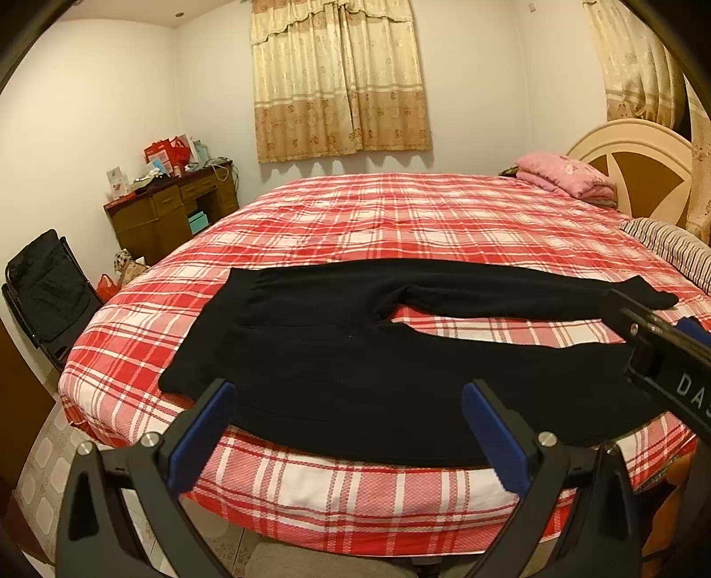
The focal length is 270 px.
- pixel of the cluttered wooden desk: (x=173, y=208)
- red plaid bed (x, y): (x=400, y=222)
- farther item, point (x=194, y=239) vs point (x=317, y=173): point (x=317, y=173)
